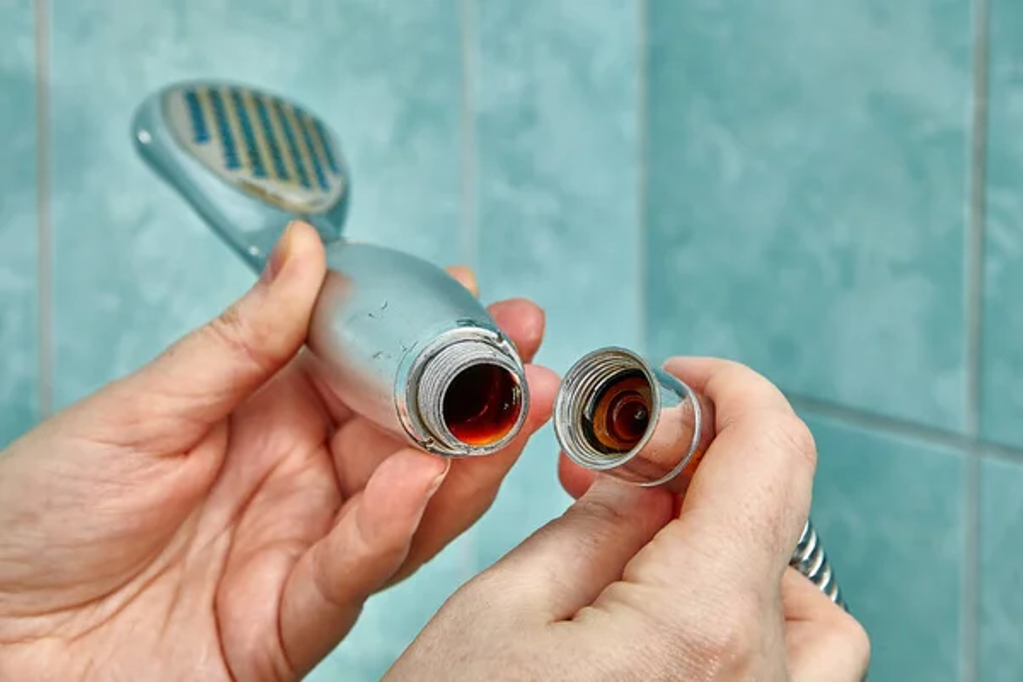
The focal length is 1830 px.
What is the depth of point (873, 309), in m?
0.510
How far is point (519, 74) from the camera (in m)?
0.623
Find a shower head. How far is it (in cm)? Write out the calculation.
Location: (362, 290)
Edge pixels: (171, 86), (505, 444)
Apparent span = √((505 − 171)² + (444 − 86)²) = 490 px
True span ≈ 11.5 cm
Distance from the camera = focal length × true span ÷ apparent span = 1830 × 11.5 ÷ 490 = 42.9 cm
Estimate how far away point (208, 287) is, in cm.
57.2
